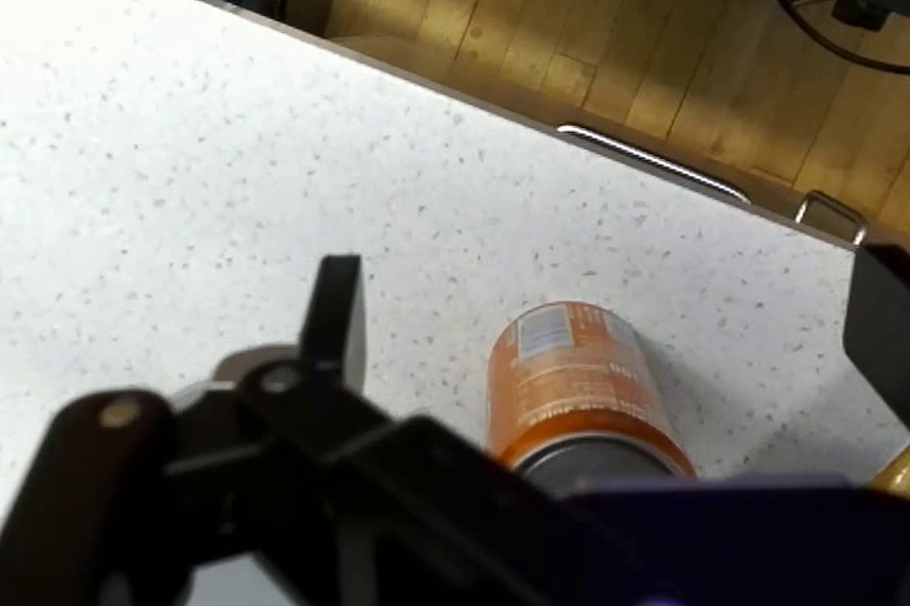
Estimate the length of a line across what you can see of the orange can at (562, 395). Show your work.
Physical span ≈ 4.9 cm
Edge pixels: (489, 404), (653, 385)
Span in pixels = sqrt((653 - 489)^2 + (404 - 385)^2) = 165 px
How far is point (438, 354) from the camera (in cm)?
31.8
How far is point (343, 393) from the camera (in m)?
0.113
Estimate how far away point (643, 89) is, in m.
1.085
